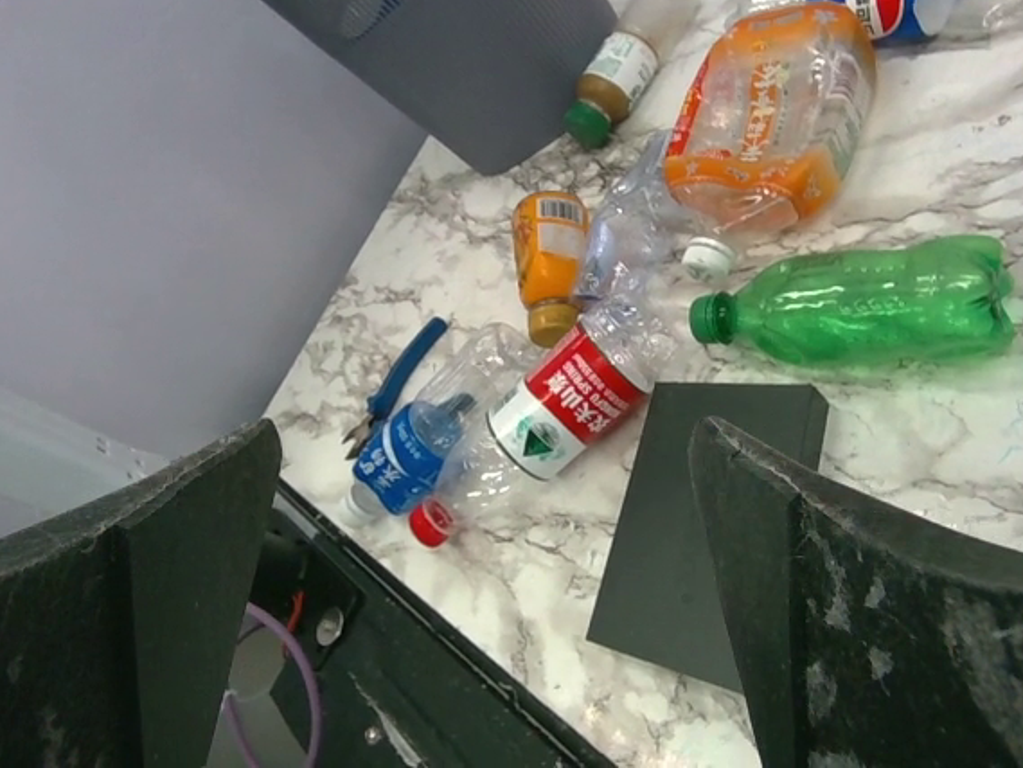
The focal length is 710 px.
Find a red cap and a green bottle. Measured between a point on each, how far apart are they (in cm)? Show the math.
Red cap: pixel (428, 520), depth ≈ 49.2 cm
Green bottle: pixel (925, 301), depth ≈ 33.3 cm
Offset across the image ≈ 29.2 cm
Depth offset = 49.2 − 33.3 = 15.9 cm
Straight-line distance = √(offset across the image² + depth offset²) = √(29.2² + 15.9²) = 33.2 cm
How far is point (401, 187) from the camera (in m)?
0.880
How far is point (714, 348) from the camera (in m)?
0.455
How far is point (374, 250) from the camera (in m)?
0.841
